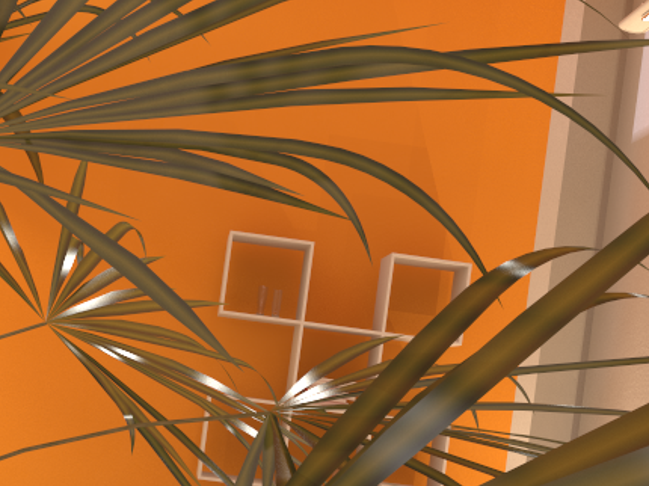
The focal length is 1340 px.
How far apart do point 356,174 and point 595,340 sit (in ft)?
5.14

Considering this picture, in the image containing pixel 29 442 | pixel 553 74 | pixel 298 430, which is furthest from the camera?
pixel 553 74

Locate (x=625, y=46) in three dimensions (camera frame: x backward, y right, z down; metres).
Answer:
(-1.18, 0.26, -0.17)

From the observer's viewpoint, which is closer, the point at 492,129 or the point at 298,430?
the point at 298,430

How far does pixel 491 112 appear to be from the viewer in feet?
23.1

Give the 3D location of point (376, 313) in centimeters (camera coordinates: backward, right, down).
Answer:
(-673, 26, 35)

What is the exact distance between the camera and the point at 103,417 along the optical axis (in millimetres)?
6666

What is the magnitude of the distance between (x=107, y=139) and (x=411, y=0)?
5980 mm

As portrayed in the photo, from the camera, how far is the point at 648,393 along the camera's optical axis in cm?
627

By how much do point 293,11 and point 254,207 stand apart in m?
1.02

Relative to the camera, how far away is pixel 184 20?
104cm

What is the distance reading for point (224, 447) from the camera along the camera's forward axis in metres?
6.72

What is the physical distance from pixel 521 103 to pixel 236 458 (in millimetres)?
2342

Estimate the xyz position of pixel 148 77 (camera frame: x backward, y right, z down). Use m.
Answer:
(-6.86, -0.90, -0.84)

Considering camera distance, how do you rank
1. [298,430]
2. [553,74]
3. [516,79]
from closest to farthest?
[516,79]
[298,430]
[553,74]

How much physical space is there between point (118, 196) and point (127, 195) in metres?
0.05

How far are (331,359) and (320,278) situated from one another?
5.04 m

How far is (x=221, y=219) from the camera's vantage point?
6.83m

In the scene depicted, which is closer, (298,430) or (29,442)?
(298,430)

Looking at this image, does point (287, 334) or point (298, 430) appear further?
point (287, 334)

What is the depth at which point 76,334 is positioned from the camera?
227cm

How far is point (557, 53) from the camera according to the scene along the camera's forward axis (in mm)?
1182

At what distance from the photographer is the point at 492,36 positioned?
278 inches
